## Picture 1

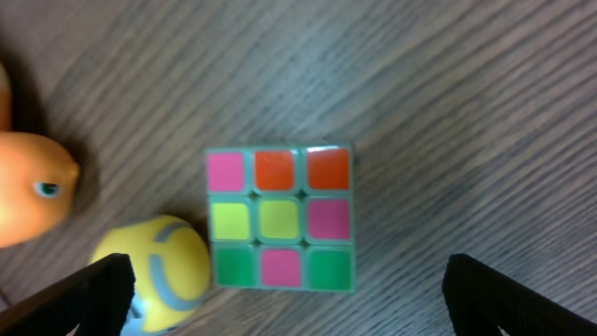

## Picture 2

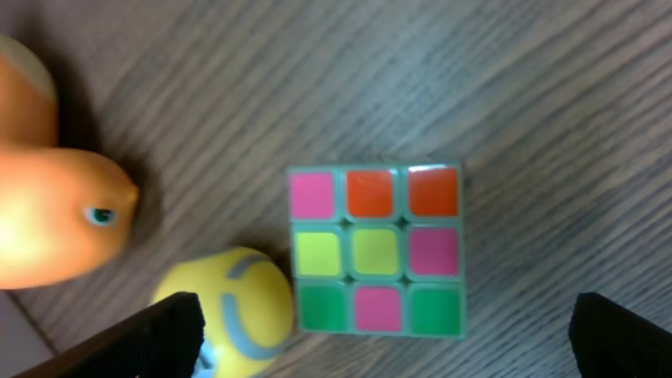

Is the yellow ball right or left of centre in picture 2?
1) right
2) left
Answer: 2
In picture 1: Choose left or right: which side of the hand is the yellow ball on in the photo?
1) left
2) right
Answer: 1
